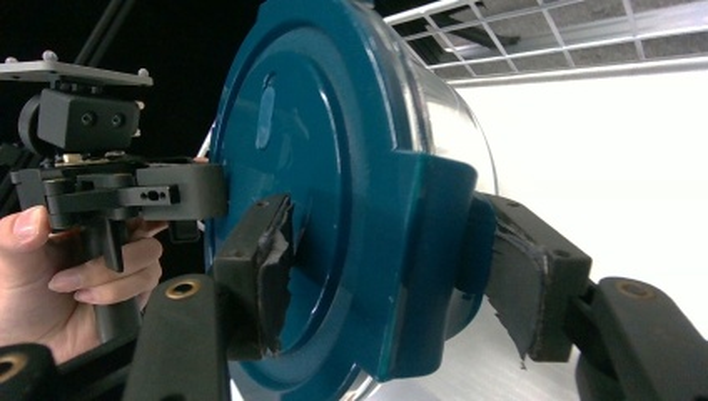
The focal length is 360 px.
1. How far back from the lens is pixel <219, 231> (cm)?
20.1 cm
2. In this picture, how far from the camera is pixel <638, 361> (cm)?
4.8 cm
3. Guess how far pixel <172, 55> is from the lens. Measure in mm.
1062 mm
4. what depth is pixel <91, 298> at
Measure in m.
0.218 m
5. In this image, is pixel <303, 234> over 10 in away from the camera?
no
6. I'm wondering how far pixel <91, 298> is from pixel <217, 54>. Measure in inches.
42.9 in
